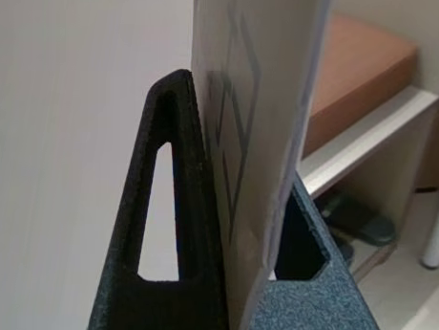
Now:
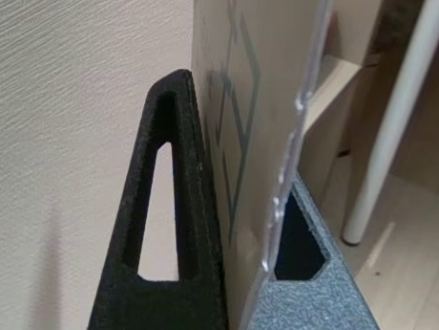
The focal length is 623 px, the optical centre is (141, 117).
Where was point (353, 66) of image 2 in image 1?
[431, 96]
